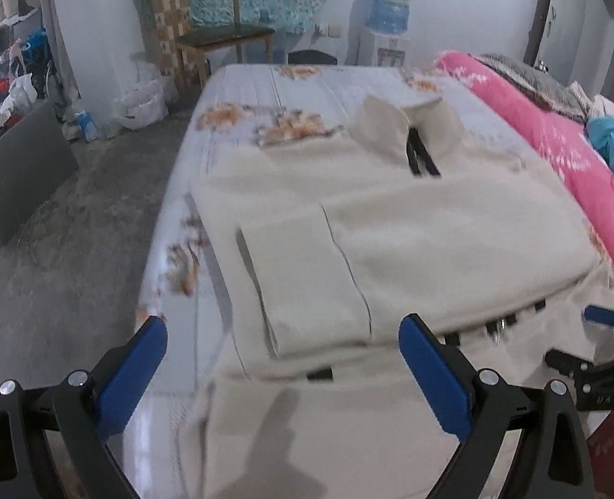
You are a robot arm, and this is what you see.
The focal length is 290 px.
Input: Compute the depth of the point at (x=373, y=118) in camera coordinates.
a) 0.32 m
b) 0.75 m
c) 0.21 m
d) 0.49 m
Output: a
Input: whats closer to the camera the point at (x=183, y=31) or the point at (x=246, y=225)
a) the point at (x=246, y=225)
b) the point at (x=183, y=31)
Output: a
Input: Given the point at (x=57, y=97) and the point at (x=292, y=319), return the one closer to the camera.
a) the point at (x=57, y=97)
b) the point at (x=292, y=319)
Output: b
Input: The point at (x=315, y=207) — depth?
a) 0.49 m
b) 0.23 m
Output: b
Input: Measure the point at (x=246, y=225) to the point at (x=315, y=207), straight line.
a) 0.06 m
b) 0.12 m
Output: a
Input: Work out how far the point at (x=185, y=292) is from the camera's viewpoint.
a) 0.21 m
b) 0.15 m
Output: a
